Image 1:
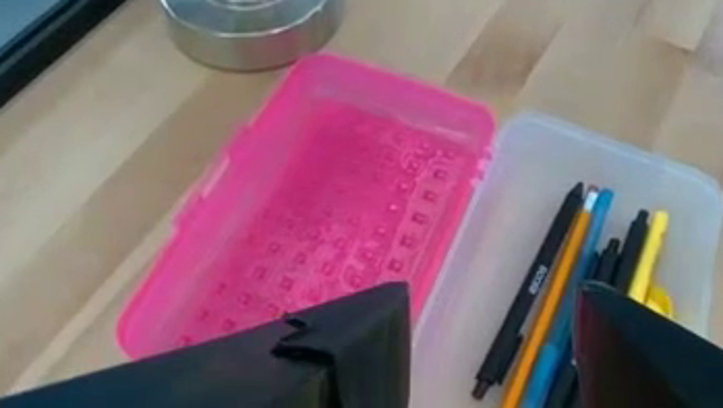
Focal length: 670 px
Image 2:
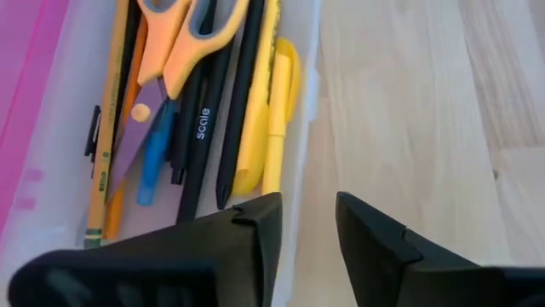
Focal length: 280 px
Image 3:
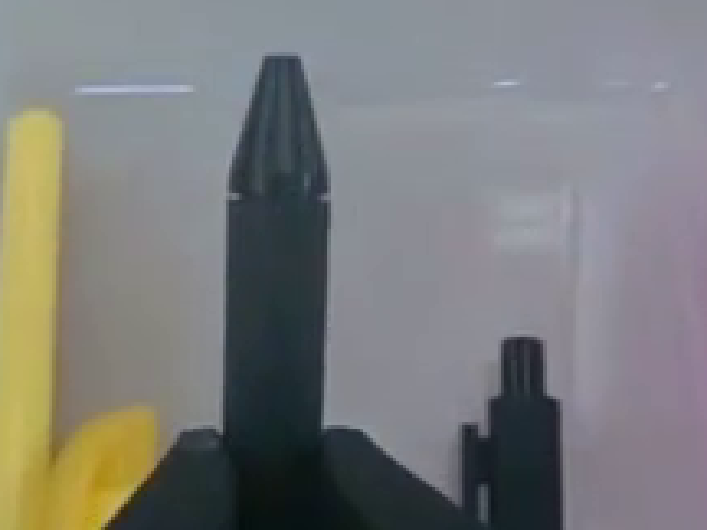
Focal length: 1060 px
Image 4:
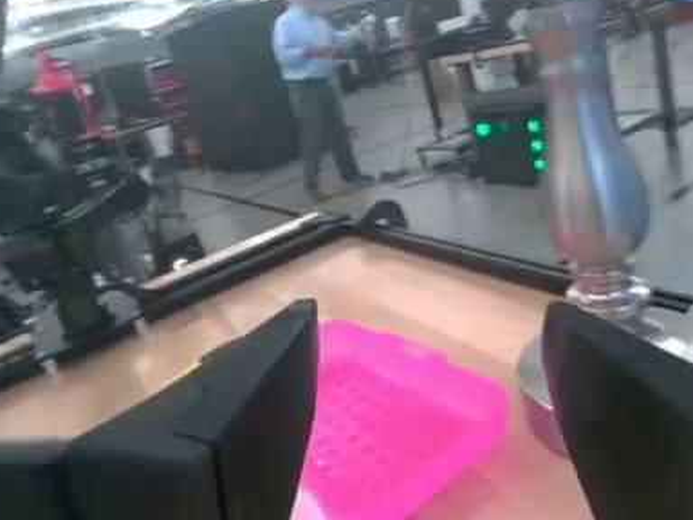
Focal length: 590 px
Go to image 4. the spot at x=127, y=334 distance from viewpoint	73.6 centimetres.
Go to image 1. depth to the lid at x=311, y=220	40.1 centimetres.
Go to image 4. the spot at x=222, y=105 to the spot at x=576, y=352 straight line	415.2 centimetres.
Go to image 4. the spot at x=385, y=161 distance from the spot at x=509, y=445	323.7 centimetres.
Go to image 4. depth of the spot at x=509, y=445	36.9 centimetres.
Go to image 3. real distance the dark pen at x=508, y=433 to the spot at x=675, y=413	2.7 centimetres.
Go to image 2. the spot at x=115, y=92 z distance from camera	15.3 centimetres.
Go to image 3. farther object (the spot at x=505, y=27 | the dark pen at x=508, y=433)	The spot at x=505, y=27.
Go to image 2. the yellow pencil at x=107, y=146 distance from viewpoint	14.8 centimetres.
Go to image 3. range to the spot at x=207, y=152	18.3 centimetres.
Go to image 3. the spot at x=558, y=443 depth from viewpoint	16.6 centimetres.
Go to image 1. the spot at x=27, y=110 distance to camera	45.3 centimetres.
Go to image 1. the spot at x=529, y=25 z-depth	49.0 centimetres.
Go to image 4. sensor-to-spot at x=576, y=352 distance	9.2 centimetres.
